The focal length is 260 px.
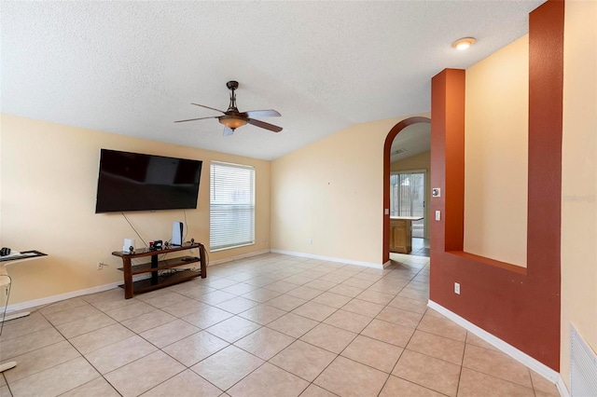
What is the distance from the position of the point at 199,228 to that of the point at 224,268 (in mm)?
984

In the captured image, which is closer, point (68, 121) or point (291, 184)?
point (68, 121)

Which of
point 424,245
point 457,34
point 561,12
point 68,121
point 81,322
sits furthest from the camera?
point 424,245

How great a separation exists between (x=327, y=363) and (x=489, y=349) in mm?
1530

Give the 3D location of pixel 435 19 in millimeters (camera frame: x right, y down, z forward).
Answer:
(1202, -1579, 2262)

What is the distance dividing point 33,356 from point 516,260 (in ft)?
15.2

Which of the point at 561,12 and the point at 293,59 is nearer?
the point at 561,12

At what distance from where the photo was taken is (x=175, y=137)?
4617 mm

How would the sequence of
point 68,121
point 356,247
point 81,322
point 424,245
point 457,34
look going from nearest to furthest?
point 457,34, point 81,322, point 68,121, point 356,247, point 424,245

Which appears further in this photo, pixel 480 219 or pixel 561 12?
pixel 480 219

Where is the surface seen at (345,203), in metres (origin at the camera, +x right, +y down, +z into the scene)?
(1.03, 0.11, 5.60)

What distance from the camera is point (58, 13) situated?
6.59 ft

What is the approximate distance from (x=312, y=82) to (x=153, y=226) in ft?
12.1

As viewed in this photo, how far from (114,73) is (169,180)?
7.21 feet

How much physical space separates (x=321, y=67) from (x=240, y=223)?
4230 millimetres

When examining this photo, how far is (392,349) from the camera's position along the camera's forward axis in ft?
7.83

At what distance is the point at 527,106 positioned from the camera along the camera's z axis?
2.46m

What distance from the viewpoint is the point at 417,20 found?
2.29 metres

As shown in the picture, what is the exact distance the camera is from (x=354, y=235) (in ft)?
17.9

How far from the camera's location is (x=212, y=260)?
561 centimetres

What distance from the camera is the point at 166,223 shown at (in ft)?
15.8

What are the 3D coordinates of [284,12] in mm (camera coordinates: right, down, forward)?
(-123, -1584, 2189)

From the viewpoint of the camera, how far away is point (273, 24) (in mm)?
2330
